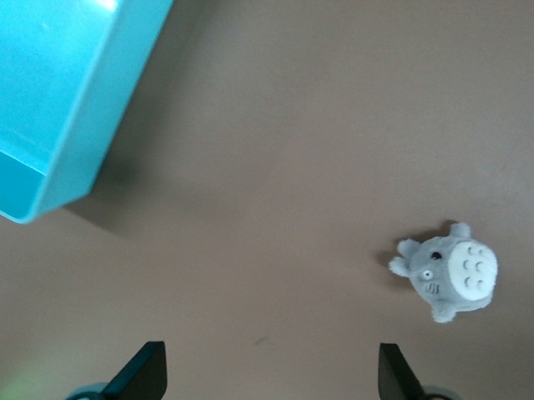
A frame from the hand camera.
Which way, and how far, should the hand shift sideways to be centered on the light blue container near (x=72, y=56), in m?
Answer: left: 0.234
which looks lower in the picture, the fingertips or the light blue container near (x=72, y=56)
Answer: the fingertips
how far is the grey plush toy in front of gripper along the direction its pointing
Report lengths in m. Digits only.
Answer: 0.208
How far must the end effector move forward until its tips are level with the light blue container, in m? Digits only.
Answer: 0.246
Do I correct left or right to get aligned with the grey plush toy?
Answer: right
